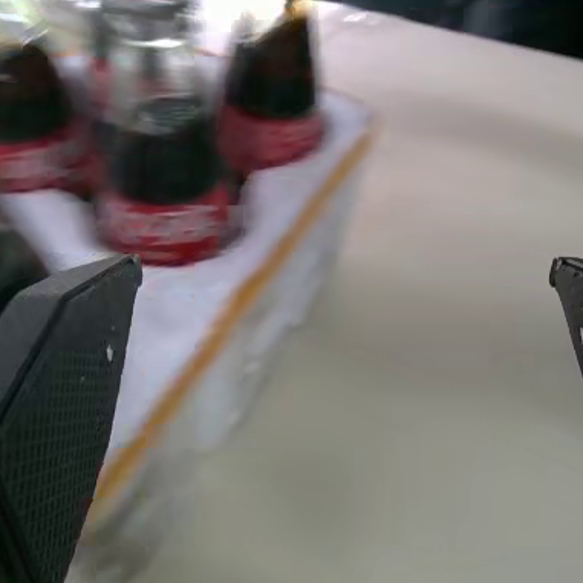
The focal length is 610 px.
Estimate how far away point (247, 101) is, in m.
0.26
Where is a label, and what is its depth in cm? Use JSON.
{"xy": [167, 234], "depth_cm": 21.7}
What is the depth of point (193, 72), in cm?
20.6
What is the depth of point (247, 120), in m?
0.26
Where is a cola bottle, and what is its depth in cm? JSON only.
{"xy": [164, 196], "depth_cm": 21.2}
